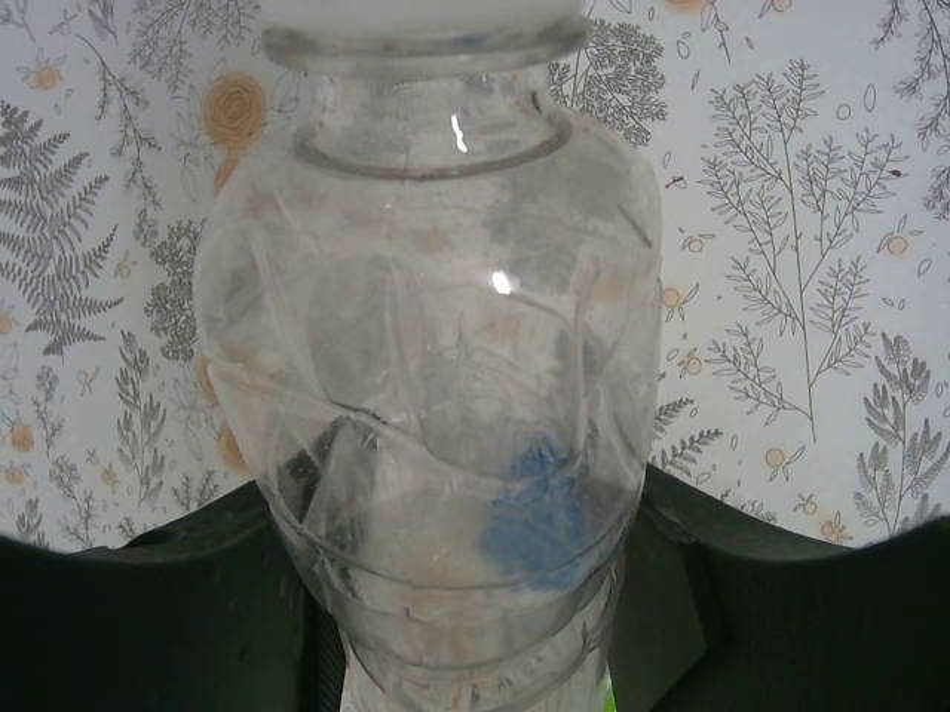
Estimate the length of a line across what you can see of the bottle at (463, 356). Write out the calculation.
Physical span ≈ 25.2 cm
Endpoints: (205, 356), (658, 356)
Apparent span = 658 - 205 = 453 px
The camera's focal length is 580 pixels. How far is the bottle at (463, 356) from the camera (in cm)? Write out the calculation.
Distance = focal length * physical span / apparent span = 580 * 25.2 / 453 = 32.3 cm
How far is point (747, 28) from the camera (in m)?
0.257
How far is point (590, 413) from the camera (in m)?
0.298
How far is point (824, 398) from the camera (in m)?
0.263
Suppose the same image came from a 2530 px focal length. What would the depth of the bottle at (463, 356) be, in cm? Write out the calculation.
Distance = focal length * physical span / apparent span = 2530 * 25.2 / 453 = 140.7 cm
